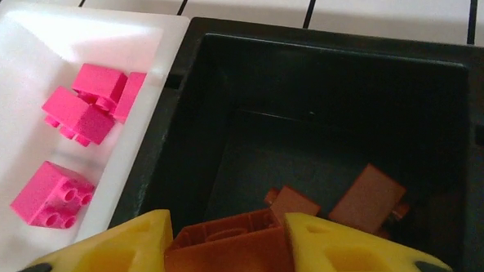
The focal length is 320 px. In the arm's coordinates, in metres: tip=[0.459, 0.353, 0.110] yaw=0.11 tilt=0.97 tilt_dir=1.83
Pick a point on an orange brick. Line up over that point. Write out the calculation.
Orange brick: pixel (231, 267)
Going straight down, the gripper lands at: (229, 230)
Offset right in the picture: about 0.001 m
Offset up in the picture: about -0.010 m
Picture right, in the arm's axes = (cos(yaw), sin(yaw)) = (cos(0.11), sin(0.11)) = (0.994, 0.110)
Picture up, in the arm's axes = (-sin(yaw), cos(yaw)) = (-0.110, 0.994)
Move = offset right * picture right + offset up * picture up = 0.001 * (0.994, 0.110) + (-0.010) * (-0.110, 0.994) = (0.002, -0.010) m
New position = tip + move = (0.459, 0.353) + (0.002, -0.010) = (0.461, 0.343) m
Length of the move = sqrt(0.002^2 + (-0.010)^2) = 0.010 m
Already lined up (within 0.02 m)? 0.010 < 0.02, so yes
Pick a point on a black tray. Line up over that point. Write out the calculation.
Black tray: pixel (321, 75)
Going straight down, the gripper lands at: (229, 230)
Offset right in the picture: about 0.037 m
Offset up in the picture: about 0.067 m
Picture right, in the arm's axes = (cos(yaw), sin(yaw)) = (cos(0.11), sin(0.11)) = (0.994, 0.110)
Picture up, in the arm's axes = (-sin(yaw), cos(yaw)) = (-0.110, 0.994)
Move = offset right * picture right + offset up * picture up = 0.037 * (0.994, 0.110) + 0.067 * (-0.110, 0.994) = (0.029, 0.071) m
New position = tip + move = (0.459, 0.353) + (0.029, 0.071) = (0.488, 0.424) m
Length of the move = sqrt(0.029^2 + 0.071^2) = 0.077 m
Already lined up (within 0.02 m)? 0.077 >= 0.02, so no
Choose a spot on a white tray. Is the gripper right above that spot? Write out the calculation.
White tray: pixel (11, 67)
Going straight down, the gripper lands at: (229, 230)
Offset right in the picture: about -0.134 m
Offset up in the picture: about 0.099 m
Picture right, in the arm's axes = (cos(yaw), sin(yaw)) = (cos(0.11), sin(0.11)) = (0.994, 0.110)
Picture up, in the arm's axes = (-sin(yaw), cos(yaw)) = (-0.110, 0.994)
Move = offset right * picture right + offset up * picture up = -0.134 * (0.994, 0.110) + 0.099 * (-0.110, 0.994) = (-0.144, 0.084) m
New position = tip + move = (0.459, 0.353) + (-0.144, 0.084) = (0.315, 0.437) m
Length of the move = sqrt((-0.144)^2 + 0.084^2) = 0.167 m
Lined up (within 0.02 m)? 0.167 >= 0.02, so no
